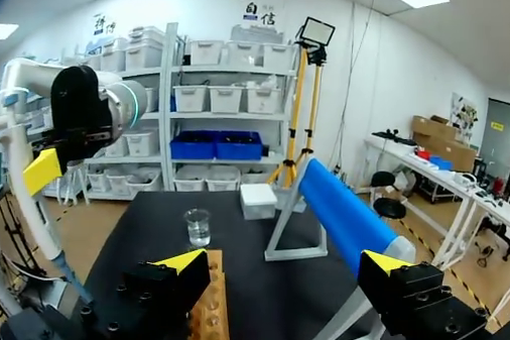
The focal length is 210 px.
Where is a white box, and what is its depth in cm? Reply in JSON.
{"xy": [258, 200], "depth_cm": 66.0}
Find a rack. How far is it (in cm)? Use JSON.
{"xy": [212, 319], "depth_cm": 25.1}
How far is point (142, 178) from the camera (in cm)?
188.3
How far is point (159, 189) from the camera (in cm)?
188.7
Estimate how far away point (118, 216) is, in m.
1.635
